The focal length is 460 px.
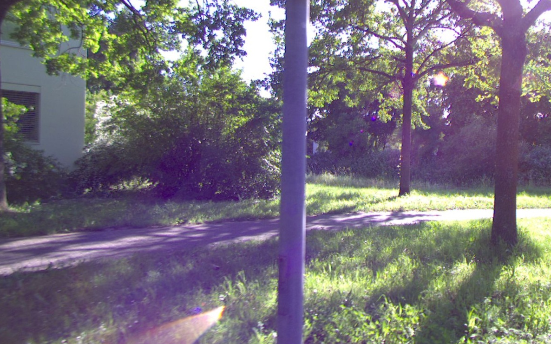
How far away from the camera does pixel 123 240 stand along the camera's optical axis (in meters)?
7.76

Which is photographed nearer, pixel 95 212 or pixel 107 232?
pixel 107 232

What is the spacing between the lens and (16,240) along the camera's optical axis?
7616 millimetres

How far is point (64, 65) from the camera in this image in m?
15.1

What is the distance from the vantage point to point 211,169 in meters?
17.1

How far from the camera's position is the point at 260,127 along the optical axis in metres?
16.9

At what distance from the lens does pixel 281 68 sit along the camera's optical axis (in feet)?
58.2

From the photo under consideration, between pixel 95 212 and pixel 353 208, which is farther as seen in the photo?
pixel 353 208

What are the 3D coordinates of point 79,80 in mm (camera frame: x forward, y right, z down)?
(18278, -7368, -3348)

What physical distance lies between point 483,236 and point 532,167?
27.5m

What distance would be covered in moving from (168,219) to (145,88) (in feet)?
31.4

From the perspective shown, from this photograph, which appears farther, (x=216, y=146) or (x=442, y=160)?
(x=442, y=160)

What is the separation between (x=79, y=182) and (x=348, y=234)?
12.6 m

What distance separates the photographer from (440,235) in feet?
25.3

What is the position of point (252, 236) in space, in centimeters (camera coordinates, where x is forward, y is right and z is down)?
(786, -36, 104)

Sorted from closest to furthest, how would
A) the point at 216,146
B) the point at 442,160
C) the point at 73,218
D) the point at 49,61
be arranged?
1. the point at 73,218
2. the point at 49,61
3. the point at 216,146
4. the point at 442,160

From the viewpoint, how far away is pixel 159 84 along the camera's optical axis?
1726cm

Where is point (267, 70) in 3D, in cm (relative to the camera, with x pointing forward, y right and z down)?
(1651, -27, -349)

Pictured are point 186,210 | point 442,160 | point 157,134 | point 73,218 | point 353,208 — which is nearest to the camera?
point 73,218

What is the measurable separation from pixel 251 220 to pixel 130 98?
9.20m

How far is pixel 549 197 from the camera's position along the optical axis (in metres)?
16.4

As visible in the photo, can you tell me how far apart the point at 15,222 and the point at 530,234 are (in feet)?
29.2

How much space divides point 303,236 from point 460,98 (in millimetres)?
35497
